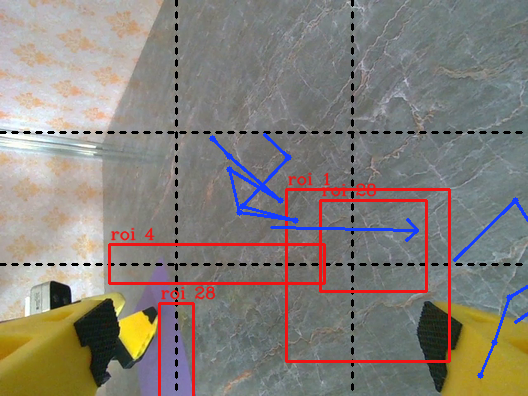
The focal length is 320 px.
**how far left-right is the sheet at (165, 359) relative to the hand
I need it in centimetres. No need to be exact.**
left: 13

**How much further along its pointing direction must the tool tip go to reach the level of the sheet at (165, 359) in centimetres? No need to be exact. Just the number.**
20

